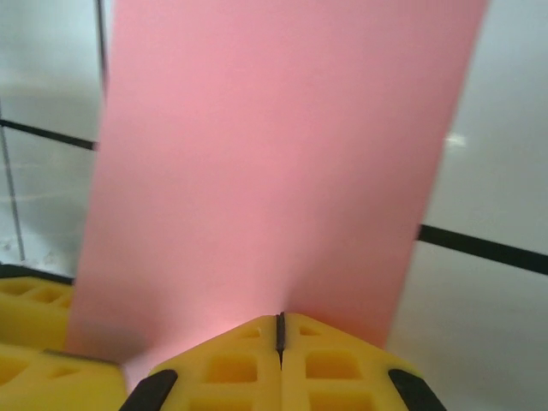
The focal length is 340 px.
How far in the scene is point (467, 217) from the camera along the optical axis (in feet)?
0.229

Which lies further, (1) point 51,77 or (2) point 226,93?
(1) point 51,77

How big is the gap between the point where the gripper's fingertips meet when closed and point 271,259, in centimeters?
2.0

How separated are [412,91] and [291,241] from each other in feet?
0.154

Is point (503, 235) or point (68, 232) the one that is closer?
point (503, 235)

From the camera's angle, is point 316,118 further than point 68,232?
No

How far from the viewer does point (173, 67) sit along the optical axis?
10.2cm

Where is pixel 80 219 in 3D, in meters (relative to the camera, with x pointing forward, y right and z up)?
(0.158, -0.090, -0.005)

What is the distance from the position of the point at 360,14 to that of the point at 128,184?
0.092m

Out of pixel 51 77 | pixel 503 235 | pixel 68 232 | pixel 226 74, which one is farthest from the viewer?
pixel 68 232

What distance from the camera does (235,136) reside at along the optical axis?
0.315 feet

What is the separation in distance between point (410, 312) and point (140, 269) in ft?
0.295

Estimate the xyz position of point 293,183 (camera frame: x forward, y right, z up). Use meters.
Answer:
(0.089, 0.005, 0.007)

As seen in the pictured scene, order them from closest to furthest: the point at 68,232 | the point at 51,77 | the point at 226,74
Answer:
the point at 226,74 < the point at 51,77 < the point at 68,232

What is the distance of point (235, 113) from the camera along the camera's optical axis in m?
0.095

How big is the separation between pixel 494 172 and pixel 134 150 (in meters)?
0.106

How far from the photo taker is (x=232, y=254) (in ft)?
0.338

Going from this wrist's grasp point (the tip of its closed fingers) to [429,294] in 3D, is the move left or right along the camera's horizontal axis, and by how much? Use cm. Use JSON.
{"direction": "right", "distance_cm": 3.4}

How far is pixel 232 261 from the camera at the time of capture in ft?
0.339

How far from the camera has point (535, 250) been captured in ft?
0.212

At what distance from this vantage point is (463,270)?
2.85 inches

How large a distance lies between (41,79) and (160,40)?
8.3cm

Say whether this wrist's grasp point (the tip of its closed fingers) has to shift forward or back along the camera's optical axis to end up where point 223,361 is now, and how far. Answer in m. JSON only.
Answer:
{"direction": "back", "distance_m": 0.022}

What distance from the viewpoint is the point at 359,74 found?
0.245ft

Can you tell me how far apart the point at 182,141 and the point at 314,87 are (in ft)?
0.155

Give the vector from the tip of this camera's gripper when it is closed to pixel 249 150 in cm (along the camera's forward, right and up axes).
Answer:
(0.1, -0.9, 5.1)

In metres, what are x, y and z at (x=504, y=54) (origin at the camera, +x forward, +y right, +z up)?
(0.060, 0.042, 0.028)
